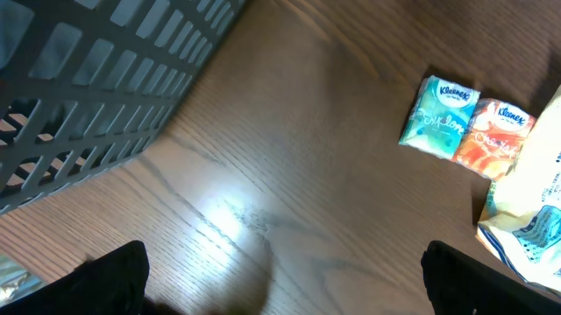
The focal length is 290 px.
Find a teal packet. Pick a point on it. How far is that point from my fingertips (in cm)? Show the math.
Where the fingertips would meet: pixel (280, 258), depth ≈ 9.5 cm
Teal packet: pixel (447, 101), depth ≈ 28.1 cm
Ahead = object depth - fingertip depth = 28.1 - 9.5 = 18.6 cm
Right of the fingertips ≈ 16.5 cm
Down from the fingertips ≈ -9.0 cm
Total distance = sqrt(ahead^2 + right^2 + down^2) = sqrt(18.6^2 + 16.5^2 + (-9.0)^2) = 26.4 cm
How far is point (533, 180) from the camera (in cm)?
28.0
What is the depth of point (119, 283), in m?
0.080
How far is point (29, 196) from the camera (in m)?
0.169
